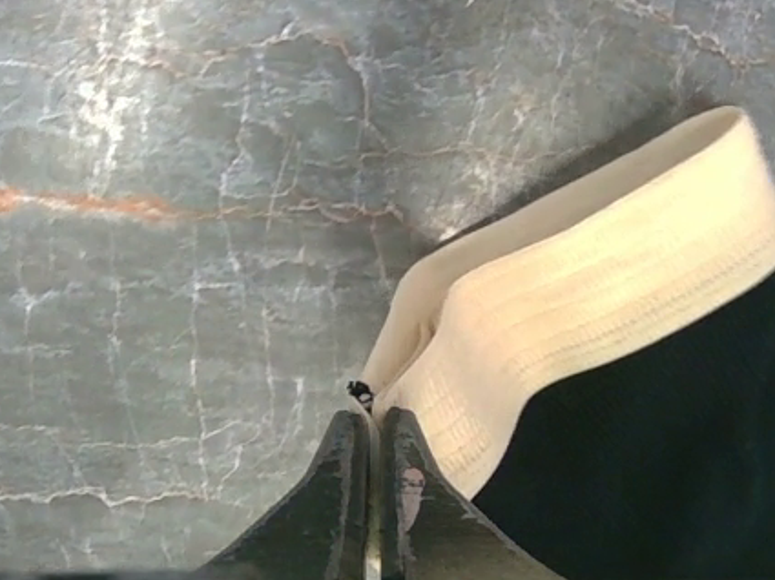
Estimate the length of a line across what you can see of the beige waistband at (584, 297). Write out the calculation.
True size ≈ 4.3 cm
Opposite edges: (520, 211), (626, 354)
Apparent size = sqrt((626 - 520)^2 + (354 - 211)^2) = 178 px
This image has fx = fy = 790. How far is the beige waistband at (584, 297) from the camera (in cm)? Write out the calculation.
Distance from the camera = focal length * true size / apparent size = 790 * 4.3 / 178 = 19.1 cm
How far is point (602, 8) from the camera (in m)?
0.161
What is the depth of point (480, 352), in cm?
18.1
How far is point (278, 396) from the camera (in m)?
0.202
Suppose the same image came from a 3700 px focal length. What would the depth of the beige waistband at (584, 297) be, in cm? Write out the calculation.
Distance from the camera = focal length * true size / apparent size = 3700 * 4.3 / 178 = 89.4 cm
